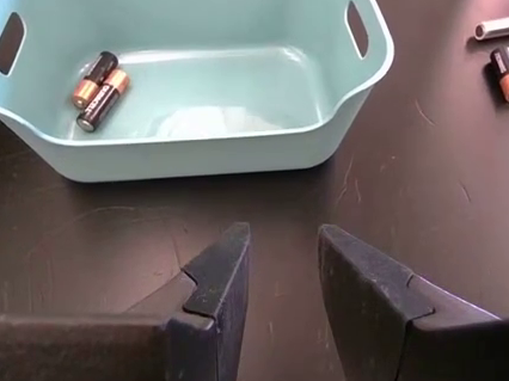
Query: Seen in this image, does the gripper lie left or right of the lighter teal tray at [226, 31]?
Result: right
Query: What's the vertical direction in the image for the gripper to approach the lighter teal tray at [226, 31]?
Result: up
